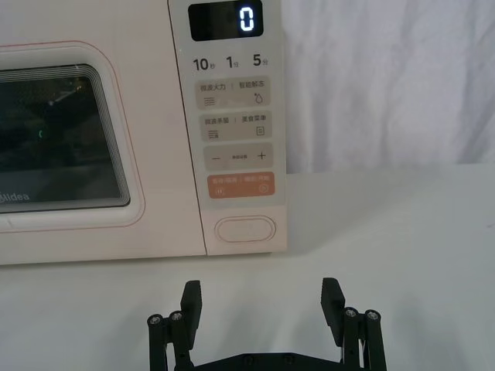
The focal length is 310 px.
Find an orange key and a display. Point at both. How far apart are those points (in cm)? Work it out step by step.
Orange key: at (241, 186), depth ≈ 27.3 cm
Display: at (246, 19), depth ≈ 21.7 cm
Difference across the image ≈ 12.0 cm
Depth difference = 27.3 − 21.7 = 5.6 cm
Distance = √(difference across the image² + depth difference²) = √(12.0² + 5.6²) = 13.2 cm
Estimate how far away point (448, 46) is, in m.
0.49
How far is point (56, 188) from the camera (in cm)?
28.3
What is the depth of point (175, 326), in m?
0.15
